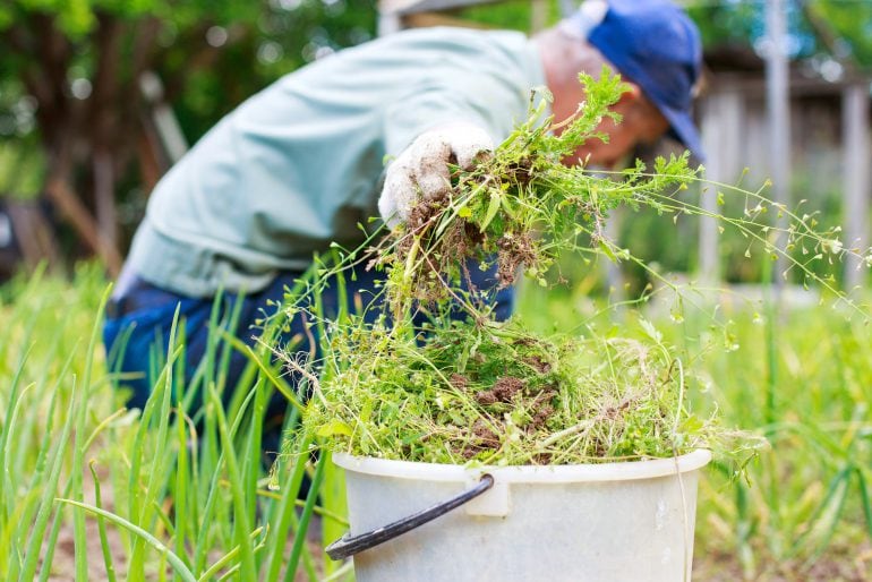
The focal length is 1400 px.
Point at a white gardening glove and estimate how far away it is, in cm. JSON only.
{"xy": [429, 168], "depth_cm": 116.5}
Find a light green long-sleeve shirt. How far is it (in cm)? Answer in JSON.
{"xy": [322, 154], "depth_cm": 181.2}
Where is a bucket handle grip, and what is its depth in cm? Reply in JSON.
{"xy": [404, 523], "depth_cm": 107.4}
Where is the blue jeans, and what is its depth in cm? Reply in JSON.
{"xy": [157, 313], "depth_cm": 195.4}
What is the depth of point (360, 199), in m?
1.80
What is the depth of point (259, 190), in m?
1.85
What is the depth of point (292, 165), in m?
1.85
